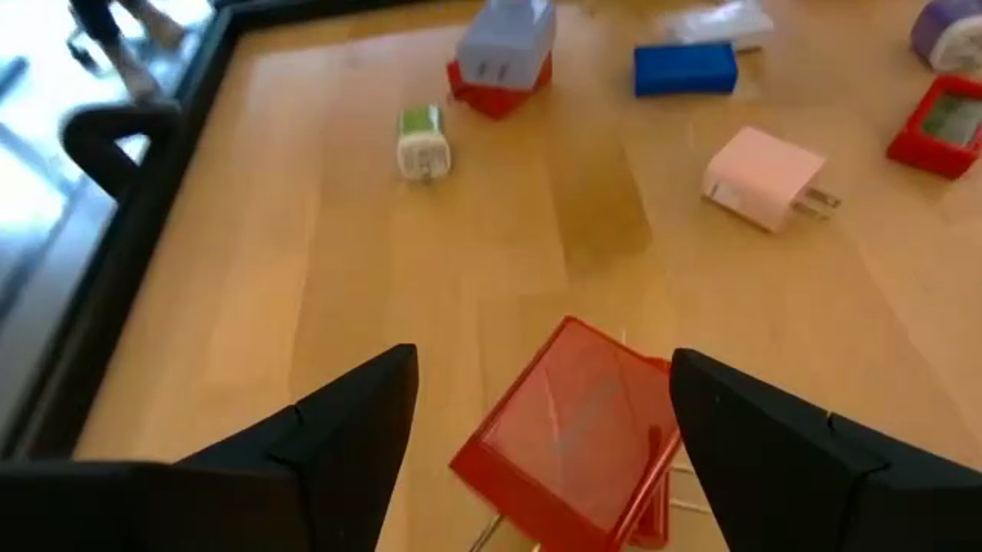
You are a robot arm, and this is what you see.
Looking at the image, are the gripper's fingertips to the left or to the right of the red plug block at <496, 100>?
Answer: Right
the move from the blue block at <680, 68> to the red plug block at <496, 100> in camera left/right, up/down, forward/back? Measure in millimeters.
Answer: 116 mm left / 19 mm down / 4 mm forward
